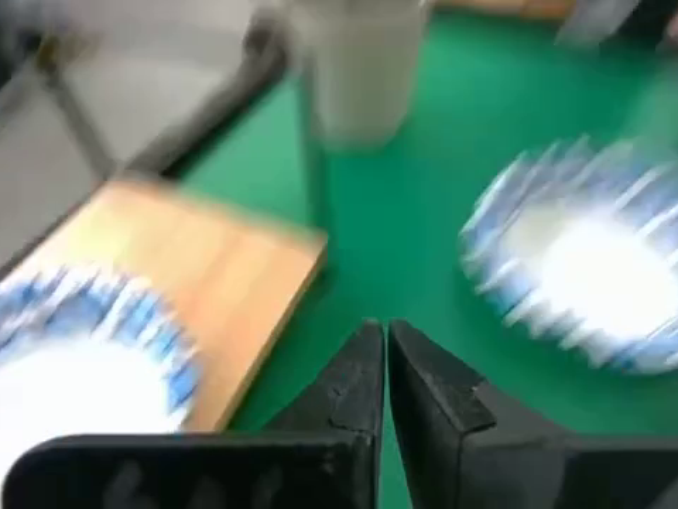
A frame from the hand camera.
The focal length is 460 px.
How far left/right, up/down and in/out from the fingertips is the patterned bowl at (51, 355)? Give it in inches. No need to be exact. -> left by 7 inches, down by 4 inches, forward by 5 inches
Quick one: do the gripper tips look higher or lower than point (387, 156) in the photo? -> lower
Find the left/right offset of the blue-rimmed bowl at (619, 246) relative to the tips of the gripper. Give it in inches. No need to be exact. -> right by 8 inches
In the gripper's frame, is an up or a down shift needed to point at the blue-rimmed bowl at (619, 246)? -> down
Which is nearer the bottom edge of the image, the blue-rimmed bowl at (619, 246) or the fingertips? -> the fingertips
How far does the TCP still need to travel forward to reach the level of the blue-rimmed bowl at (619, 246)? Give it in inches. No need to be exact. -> around 9 inches
